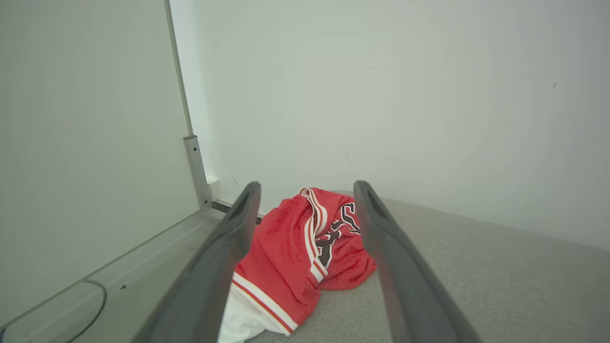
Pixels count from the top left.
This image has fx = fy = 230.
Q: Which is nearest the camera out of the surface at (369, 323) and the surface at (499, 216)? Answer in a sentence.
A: Weighing the surface at (369, 323) against the surface at (499, 216) for camera distance, the nearer is the surface at (369, 323).
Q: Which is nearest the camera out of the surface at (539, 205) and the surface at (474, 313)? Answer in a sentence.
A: Weighing the surface at (539, 205) against the surface at (474, 313) for camera distance, the nearer is the surface at (474, 313).
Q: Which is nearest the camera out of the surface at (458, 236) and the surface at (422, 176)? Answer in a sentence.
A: Weighing the surface at (458, 236) against the surface at (422, 176) for camera distance, the nearer is the surface at (458, 236).
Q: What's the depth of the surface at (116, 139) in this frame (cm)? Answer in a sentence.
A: Looking through the camera, the surface at (116, 139) is about 61.7 cm away.
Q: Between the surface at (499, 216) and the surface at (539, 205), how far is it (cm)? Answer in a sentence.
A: The surface at (539, 205) and the surface at (499, 216) are 7.9 cm apart.
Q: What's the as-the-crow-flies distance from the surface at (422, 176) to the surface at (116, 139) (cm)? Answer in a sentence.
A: The surface at (422, 176) and the surface at (116, 139) are 83.1 cm apart.
